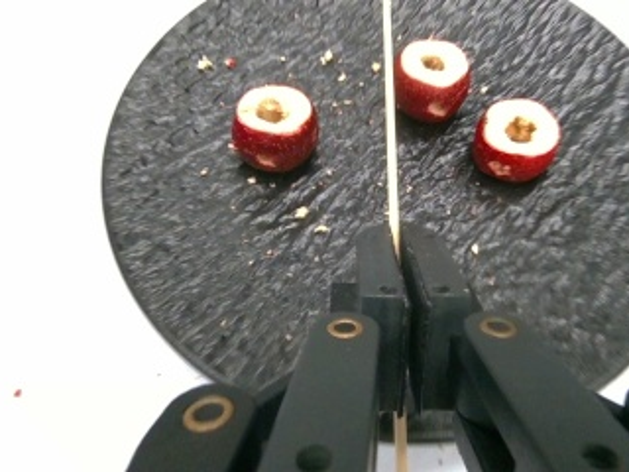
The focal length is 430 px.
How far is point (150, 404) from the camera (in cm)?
13.4
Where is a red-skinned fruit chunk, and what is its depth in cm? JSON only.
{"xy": [276, 117], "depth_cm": 15.4}
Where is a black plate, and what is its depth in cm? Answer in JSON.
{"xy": [582, 235], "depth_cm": 14.5}
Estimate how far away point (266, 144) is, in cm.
14.4
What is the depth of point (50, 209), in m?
0.16
